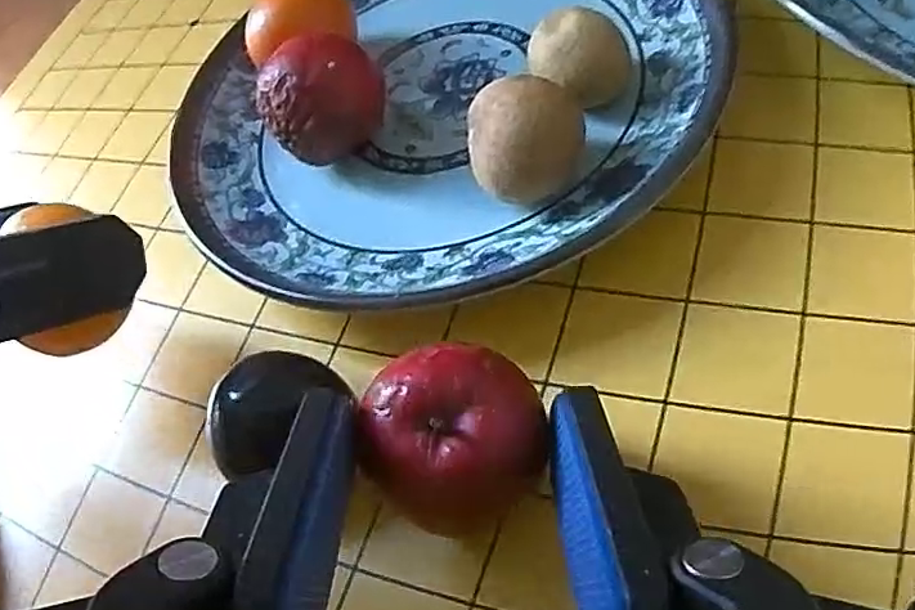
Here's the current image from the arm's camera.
Which horizontal direction does the red apple take toward the dark round fruit seen at <263, 406> in this image, right or left?
Answer:
left
Is a gripper opening of 0.07 m too small to fit around the red apple? Answer yes or no.
Answer:
no
